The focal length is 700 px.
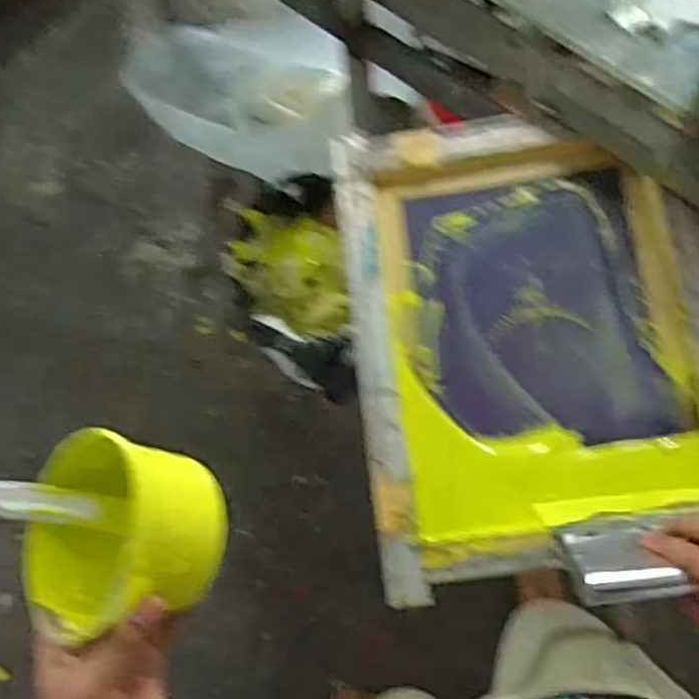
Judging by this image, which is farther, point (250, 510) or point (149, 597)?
point (250, 510)

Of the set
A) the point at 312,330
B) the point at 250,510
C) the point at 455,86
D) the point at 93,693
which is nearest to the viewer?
the point at 93,693

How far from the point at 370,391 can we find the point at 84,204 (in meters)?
1.225

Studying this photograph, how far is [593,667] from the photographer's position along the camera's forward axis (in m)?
0.570

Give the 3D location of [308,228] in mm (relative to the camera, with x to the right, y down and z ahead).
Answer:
(-70, -209, 1204)

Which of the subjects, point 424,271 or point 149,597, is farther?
point 424,271

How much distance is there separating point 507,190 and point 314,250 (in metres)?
0.476

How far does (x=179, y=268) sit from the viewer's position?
1485mm

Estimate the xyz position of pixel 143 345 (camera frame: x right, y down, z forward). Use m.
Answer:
(-0.433, -0.009, 1.504)

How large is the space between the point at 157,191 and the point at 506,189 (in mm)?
1015

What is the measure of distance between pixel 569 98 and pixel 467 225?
16.9 centimetres

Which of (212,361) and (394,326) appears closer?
(394,326)

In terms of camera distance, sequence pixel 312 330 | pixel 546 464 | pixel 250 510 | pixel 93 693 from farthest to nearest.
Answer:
pixel 250 510 → pixel 312 330 → pixel 546 464 → pixel 93 693

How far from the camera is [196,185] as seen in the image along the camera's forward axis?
156.6 centimetres

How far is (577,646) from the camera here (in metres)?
0.626

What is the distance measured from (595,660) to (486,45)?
626 millimetres

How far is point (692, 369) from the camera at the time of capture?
0.696m

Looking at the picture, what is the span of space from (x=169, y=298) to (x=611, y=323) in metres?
1.007

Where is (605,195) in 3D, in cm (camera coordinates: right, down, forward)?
(28.5, -17.2, 75.4)

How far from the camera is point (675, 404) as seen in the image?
0.692 m

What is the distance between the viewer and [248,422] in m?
1.473

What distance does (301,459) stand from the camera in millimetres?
1445

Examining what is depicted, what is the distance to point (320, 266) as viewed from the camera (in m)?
1.189
